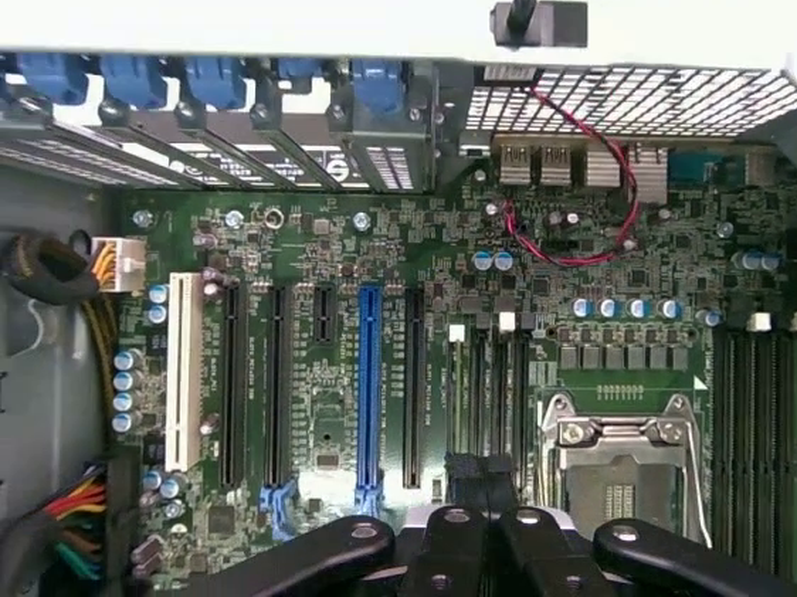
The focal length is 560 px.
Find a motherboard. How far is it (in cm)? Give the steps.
Pixel: (319, 342)
Opposite edges: (119, 380), (786, 362)
Apparent size = √((786 - 119)² + (380 - 362)²) = 667 px
Physical size ≈ 30.8 cm
Depth = focal length · physical size / apparent size = 560 · 30.8 / 667 = 25.9 cm
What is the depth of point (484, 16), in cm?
11.2
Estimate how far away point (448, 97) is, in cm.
18.3
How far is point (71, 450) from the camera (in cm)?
23.6
